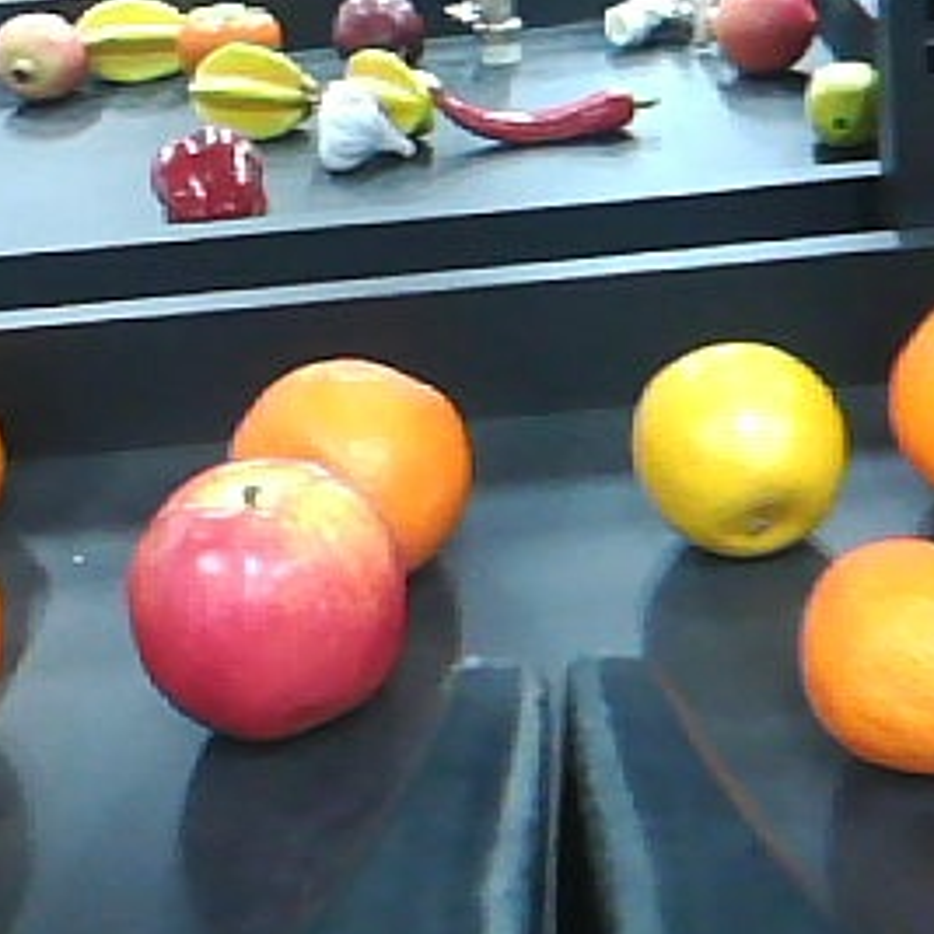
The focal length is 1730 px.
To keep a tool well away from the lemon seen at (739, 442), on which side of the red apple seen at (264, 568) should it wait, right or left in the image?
left
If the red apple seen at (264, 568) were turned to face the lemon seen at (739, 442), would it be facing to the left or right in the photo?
right
